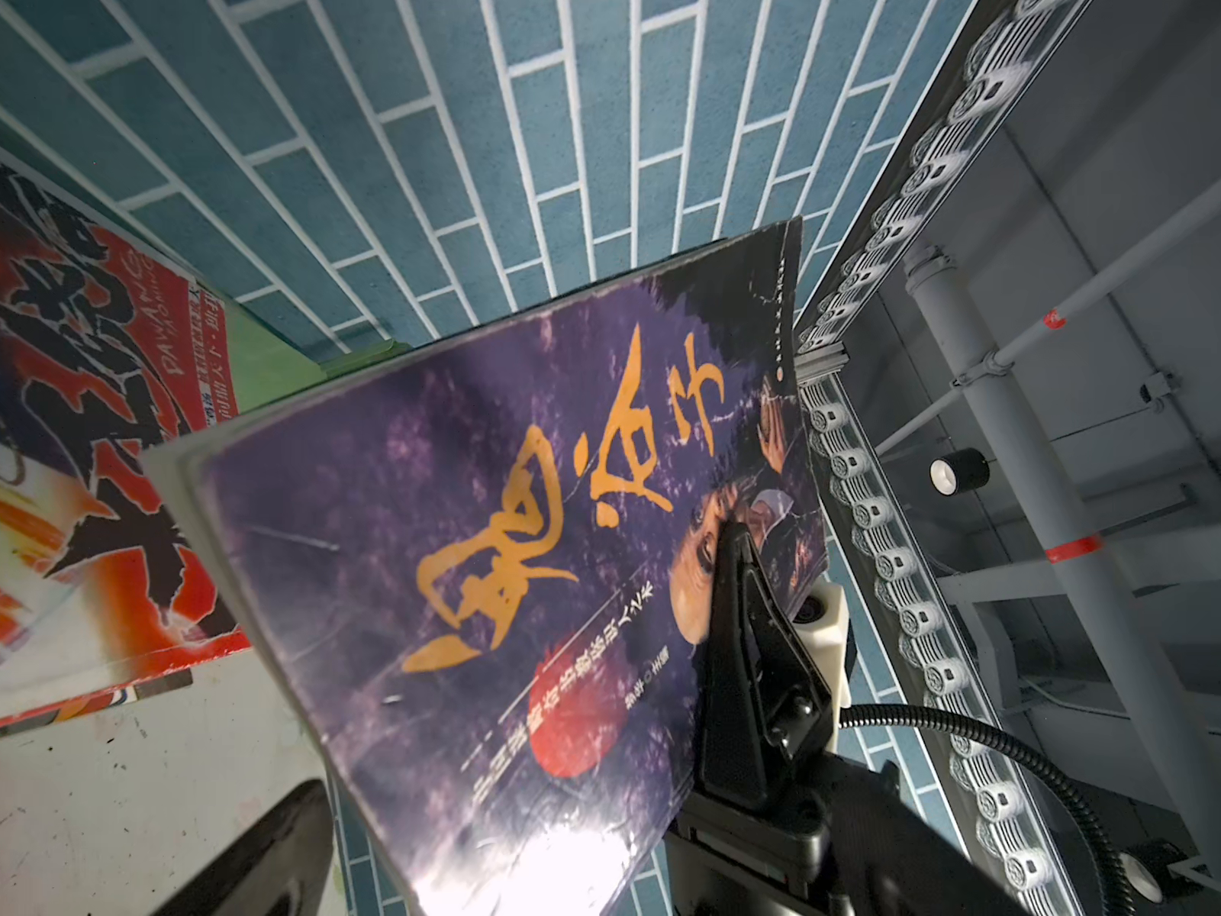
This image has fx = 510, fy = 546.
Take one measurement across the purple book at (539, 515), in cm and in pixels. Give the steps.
Actual size ≈ 12.9 cm
Edges: (470, 332), (660, 837)
Size in pixels = √((660 − 470)² + (837 − 332)²) = 540 px
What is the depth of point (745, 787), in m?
0.14
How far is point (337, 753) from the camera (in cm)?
7.8
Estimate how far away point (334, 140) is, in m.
0.31
